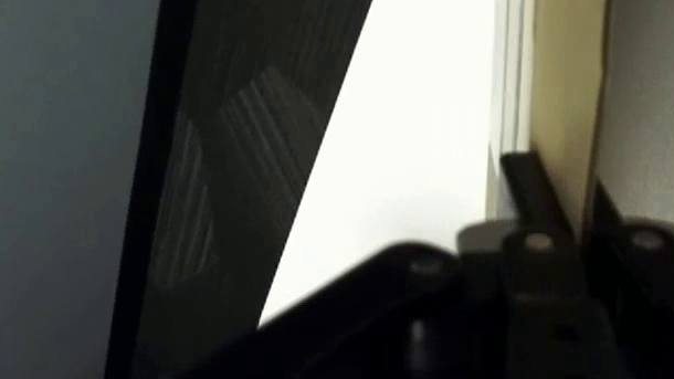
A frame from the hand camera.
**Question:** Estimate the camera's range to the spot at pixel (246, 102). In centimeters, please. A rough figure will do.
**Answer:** 176

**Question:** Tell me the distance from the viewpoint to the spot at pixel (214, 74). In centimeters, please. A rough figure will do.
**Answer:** 181

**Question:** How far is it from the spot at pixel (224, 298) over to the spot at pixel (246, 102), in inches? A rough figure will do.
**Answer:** 22

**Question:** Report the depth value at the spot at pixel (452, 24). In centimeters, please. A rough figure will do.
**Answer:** 35

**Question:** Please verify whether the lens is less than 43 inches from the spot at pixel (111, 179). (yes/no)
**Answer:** no

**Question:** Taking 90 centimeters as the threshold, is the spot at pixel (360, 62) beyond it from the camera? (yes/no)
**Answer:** no

